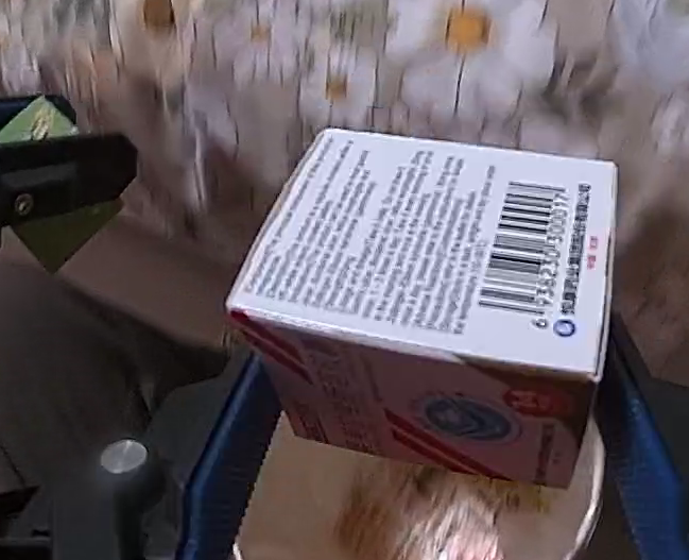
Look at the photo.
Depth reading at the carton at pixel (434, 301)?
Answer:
3.4 in.
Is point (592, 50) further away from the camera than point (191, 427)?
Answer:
Yes.
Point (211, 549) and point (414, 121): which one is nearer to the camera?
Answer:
Point (211, 549).
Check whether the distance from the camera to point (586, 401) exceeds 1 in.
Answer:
Yes.
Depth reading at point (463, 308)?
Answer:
3.4 in.
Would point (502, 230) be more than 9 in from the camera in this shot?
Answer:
No.
